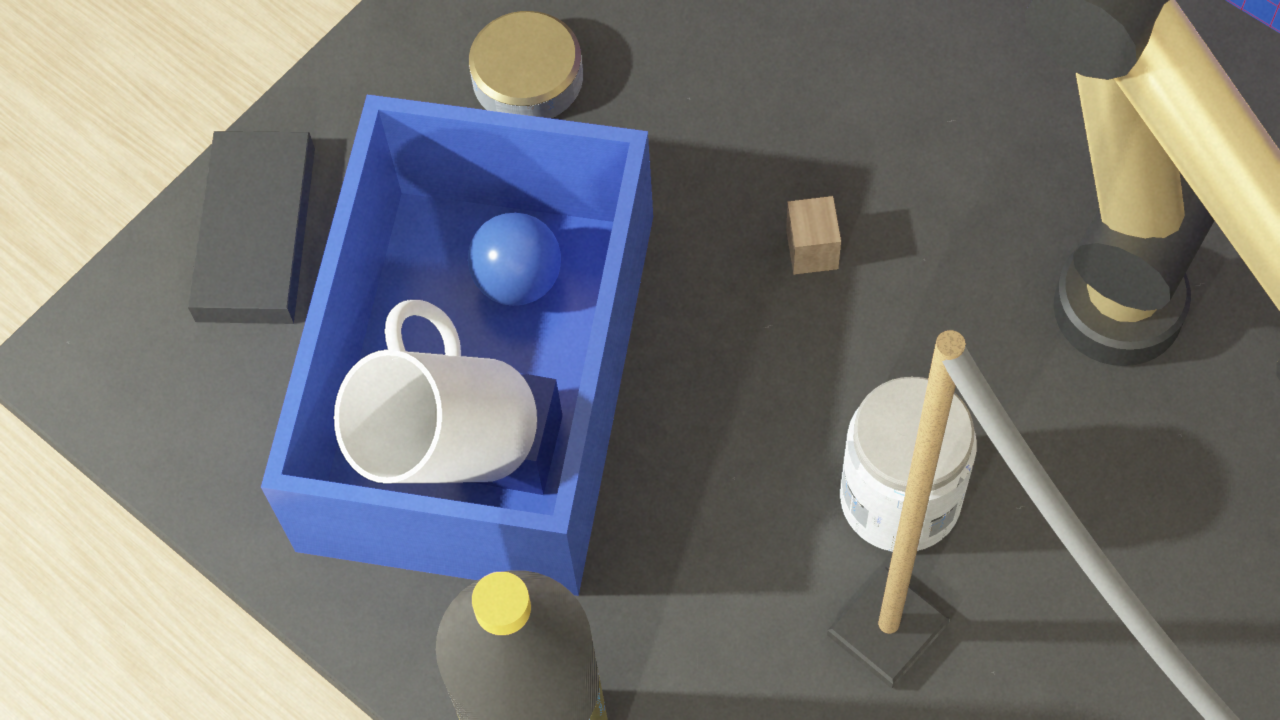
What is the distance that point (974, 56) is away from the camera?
161.3 centimetres

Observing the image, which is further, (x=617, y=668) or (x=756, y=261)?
(x=756, y=261)

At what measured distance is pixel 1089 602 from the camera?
1.424 meters

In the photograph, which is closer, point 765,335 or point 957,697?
point 957,697

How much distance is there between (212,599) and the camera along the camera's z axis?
234.4cm

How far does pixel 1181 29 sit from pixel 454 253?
1.888 ft

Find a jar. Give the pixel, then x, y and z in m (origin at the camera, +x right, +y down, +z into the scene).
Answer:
(890, 460), at (0.160, 0.064, 1.344)

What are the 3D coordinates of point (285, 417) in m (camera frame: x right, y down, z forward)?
(-0.231, 0.037, 1.373)

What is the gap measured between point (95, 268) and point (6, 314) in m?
1.008

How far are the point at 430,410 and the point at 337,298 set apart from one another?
10.1cm

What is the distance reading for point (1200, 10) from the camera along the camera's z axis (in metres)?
1.624

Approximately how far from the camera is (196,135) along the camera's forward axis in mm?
2605

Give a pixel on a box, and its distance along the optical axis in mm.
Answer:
(252,227), 1543 mm

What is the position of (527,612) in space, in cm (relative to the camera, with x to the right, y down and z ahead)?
(-6.0, 13.4, 111.7)

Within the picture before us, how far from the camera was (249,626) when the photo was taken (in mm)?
2329

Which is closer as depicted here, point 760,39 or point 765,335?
point 765,335

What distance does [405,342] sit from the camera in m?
1.524

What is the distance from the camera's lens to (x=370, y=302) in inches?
60.18

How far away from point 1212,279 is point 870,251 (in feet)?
0.811
